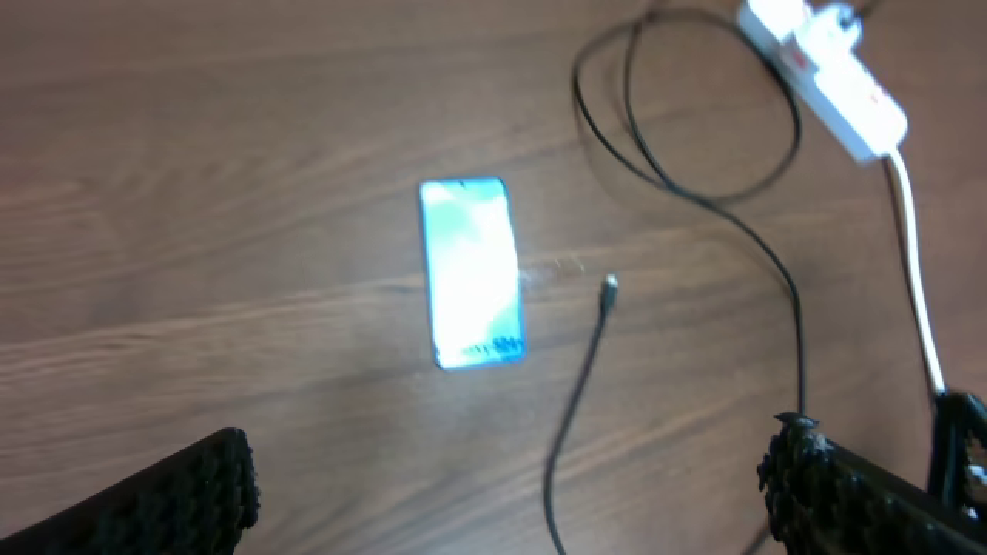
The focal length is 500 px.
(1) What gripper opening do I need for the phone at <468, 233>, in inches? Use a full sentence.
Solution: Edge to edge, the phone at <468, 233> spans 3.0 in.
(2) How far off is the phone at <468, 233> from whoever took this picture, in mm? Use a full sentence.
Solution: The z-distance from the camera to the phone at <468, 233> is 431 mm.
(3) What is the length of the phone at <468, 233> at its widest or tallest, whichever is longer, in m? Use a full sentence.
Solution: Based on the photo, the length of the phone at <468, 233> is estimated at 0.161 m.
